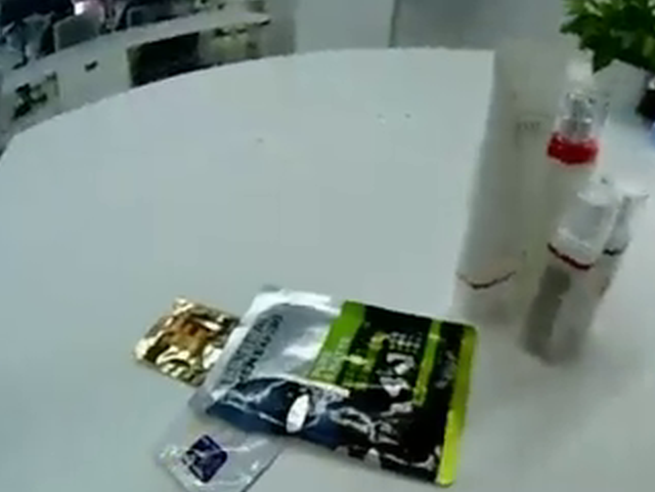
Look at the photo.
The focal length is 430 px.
How far does the surface at column 510, row 234 sit from the surface at column 103, row 441, in centimeters?
28.7
How far does the surface at column 608, row 111 sit from the surface at column 428, row 454, in centimeters?
94.5
How far does the surface at column 260, row 300 sit from the surface at column 330, row 7, in centimeters?
270.4
What's the distance from my viewpoint to the surface at column 260, row 300, in centimeters?
31.6
distance camera the surface at column 103, row 441
Answer in centimeters.
22.4
